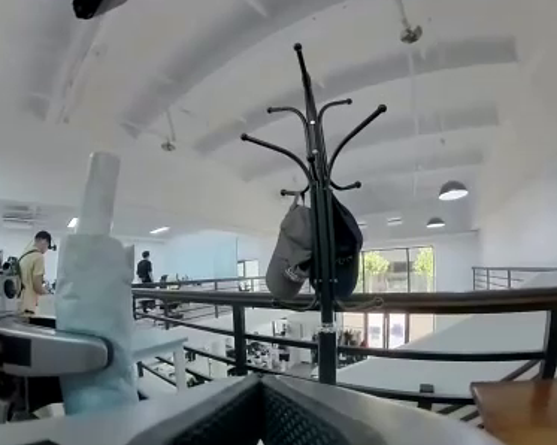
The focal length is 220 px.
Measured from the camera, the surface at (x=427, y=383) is 1.81 metres away.
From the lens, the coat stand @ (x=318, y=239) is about 0.59 metres away.
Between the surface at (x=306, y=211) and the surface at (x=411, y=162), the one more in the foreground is the surface at (x=306, y=211).
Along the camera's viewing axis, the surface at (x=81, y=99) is 2.49 metres out.
